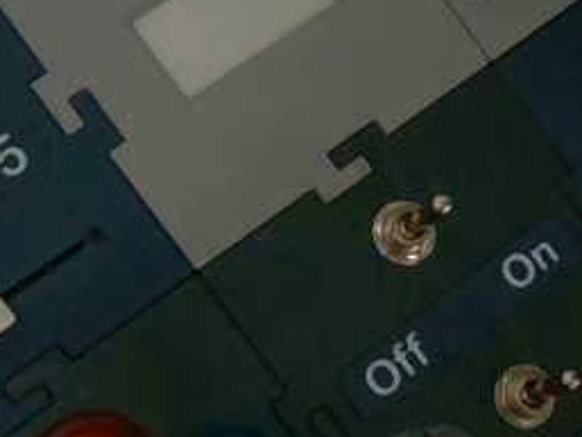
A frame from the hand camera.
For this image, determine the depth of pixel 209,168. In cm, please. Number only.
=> 25.6
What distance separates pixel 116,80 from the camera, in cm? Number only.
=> 25.7
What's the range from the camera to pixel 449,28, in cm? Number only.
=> 27.3
